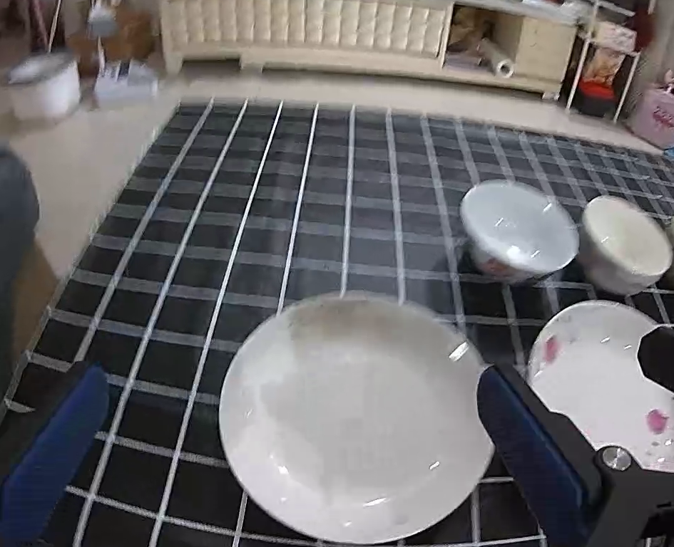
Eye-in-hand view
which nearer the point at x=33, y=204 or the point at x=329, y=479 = point at x=329, y=479
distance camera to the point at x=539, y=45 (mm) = 1496
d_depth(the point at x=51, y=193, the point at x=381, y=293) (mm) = 680
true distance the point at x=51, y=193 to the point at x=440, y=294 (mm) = 1155
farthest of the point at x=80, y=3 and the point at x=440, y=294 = point at x=80, y=3
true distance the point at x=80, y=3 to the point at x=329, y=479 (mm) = 1900
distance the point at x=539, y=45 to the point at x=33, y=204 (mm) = 1832
